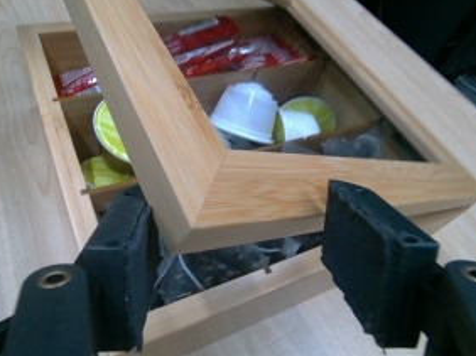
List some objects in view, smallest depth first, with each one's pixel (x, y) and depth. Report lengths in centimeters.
clear plastic wrapper: [367, 145]; 24.2 cm
red packet: [184, 61]; 27.3 cm
red packet: [216, 29]; 28.9 cm
red packet: [262, 51]; 31.2 cm

